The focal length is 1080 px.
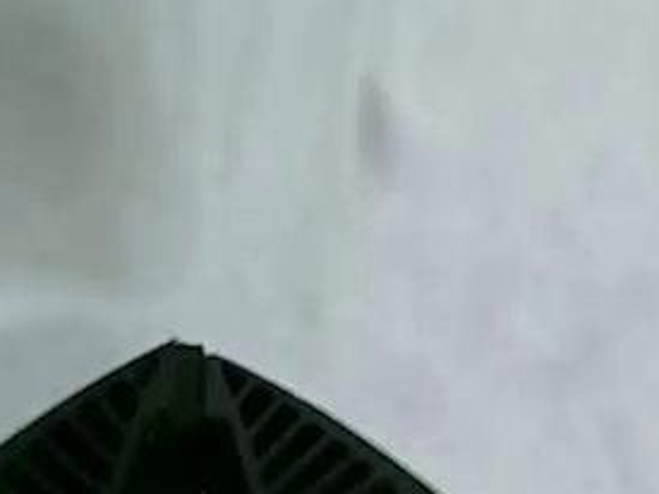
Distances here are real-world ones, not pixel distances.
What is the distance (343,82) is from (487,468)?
2.35 inches

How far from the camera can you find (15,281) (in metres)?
0.132

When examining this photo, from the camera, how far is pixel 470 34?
0.401ft

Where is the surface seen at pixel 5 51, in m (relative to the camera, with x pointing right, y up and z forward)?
(-0.036, 0.022, 0.119)

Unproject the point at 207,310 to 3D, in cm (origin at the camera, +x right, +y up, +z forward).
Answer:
(-1.5, -0.8, 13.6)

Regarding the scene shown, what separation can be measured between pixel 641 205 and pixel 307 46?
0.045 meters

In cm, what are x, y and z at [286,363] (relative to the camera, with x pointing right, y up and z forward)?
(-0.6, -1.5, 14.1)

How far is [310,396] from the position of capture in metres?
0.143

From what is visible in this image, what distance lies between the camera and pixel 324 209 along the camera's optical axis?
0.131 metres

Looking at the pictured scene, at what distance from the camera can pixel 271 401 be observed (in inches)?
4.73

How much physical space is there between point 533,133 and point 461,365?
3.3 centimetres

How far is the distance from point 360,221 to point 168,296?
26 millimetres

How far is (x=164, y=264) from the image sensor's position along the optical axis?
13.3 centimetres

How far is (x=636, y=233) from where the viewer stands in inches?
5.33

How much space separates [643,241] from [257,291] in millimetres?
48

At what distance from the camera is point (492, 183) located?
131mm

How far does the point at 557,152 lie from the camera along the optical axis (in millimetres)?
130

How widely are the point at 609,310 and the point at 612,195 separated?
0.64 inches
